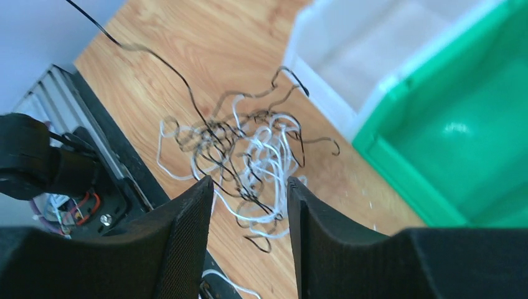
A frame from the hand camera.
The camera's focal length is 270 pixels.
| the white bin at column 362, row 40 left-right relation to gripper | Right. |
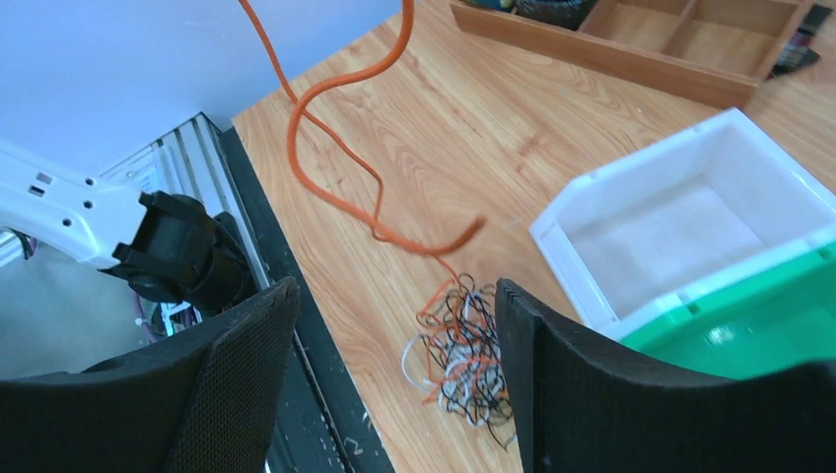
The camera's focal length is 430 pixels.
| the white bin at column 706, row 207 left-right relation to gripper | Right. |
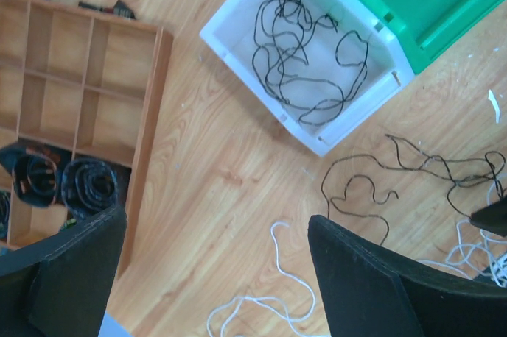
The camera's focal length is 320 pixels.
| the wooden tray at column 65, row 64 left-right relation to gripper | Left. |
